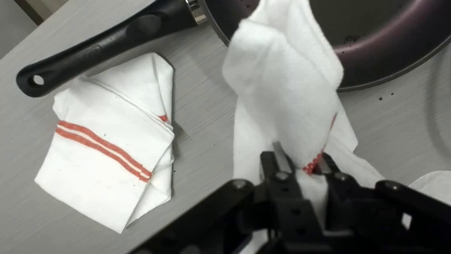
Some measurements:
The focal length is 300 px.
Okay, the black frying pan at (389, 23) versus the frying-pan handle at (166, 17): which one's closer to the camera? The frying-pan handle, it seems.
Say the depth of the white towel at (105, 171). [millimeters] It's about 410 millimeters away.
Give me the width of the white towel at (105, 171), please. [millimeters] Something like 157 millimeters.
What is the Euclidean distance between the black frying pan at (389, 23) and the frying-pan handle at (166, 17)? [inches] They're about 10.1 inches apart.
